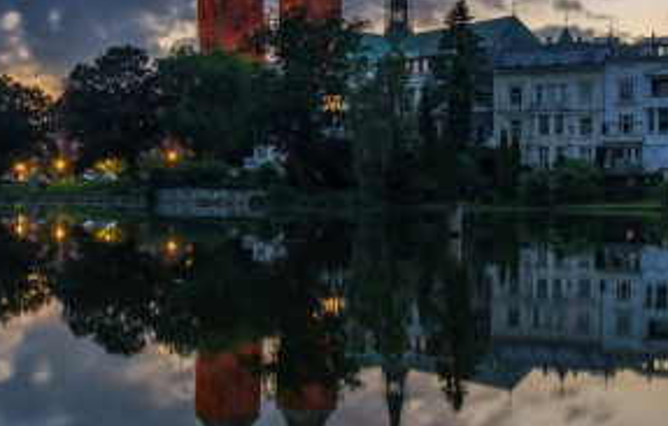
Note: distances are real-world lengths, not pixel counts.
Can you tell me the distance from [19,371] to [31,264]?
18.8 metres

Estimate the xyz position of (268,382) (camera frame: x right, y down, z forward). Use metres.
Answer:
(-0.81, 2.15, 14.16)

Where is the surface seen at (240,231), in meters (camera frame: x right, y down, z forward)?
(-4.19, 0.87, 51.75)

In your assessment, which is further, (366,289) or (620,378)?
(366,289)

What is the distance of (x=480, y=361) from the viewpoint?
52.6ft

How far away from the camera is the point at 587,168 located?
7645 cm

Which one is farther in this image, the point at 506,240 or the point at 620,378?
the point at 506,240

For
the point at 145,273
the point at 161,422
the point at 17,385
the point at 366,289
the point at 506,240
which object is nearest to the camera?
the point at 161,422

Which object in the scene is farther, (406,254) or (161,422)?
(406,254)

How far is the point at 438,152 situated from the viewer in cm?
7285

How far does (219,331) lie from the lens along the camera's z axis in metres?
18.6

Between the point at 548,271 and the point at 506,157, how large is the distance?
46267 millimetres

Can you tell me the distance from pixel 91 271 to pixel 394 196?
45008 mm

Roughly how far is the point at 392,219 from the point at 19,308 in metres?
38.9

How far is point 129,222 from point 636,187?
116 feet

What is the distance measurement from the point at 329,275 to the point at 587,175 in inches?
2012

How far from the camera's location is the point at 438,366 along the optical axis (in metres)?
15.7

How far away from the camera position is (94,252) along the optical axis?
39.3 meters

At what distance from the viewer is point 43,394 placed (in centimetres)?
1417

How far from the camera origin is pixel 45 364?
1632 centimetres

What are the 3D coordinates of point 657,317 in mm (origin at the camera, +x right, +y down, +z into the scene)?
(6197, 2011, 20672)

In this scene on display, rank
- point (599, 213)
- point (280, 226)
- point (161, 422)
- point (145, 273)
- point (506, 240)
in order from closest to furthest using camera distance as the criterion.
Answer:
point (161, 422) → point (145, 273) → point (506, 240) → point (280, 226) → point (599, 213)

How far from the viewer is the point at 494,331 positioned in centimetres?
1899
